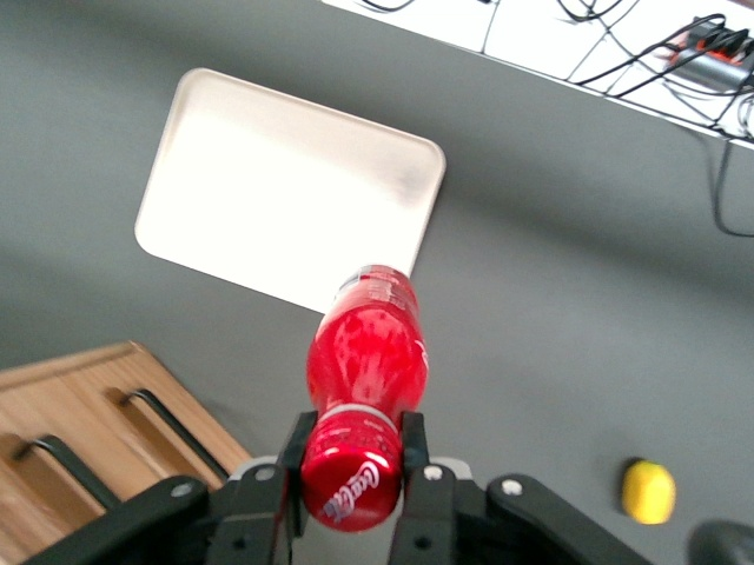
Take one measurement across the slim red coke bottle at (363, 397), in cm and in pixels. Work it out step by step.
Actual span ≈ 3.8 cm
Opposite edges: (311, 395), (418, 401)
Span in pixels = sqrt((418 - 311)^2 + (401 - 395)^2) = 107 px
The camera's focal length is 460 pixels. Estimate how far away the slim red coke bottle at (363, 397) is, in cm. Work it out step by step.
Distance = focal length * actual span / span in pixels = 460 * 3.8 / 107 = 16.3 cm
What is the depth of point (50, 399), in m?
0.447
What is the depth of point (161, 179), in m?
0.629
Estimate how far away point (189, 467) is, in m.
0.514
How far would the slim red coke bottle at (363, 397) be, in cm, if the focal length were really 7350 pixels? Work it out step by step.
Distance = focal length * actual span / span in pixels = 7350 * 3.8 / 107 = 261.0 cm
